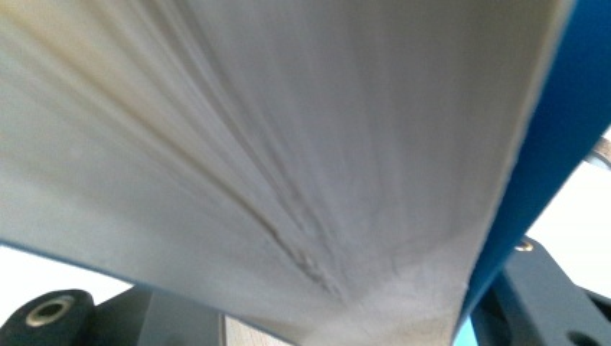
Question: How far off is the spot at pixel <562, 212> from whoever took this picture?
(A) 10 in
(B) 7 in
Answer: A

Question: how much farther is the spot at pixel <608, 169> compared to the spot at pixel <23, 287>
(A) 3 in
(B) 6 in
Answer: A

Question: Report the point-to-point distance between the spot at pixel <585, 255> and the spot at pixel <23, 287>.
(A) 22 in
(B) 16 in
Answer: B

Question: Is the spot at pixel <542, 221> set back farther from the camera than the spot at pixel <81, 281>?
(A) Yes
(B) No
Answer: A

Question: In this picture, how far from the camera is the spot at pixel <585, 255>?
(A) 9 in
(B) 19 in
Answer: A

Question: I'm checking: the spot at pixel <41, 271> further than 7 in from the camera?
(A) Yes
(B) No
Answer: A

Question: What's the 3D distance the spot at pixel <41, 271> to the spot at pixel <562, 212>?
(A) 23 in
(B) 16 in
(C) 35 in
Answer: B

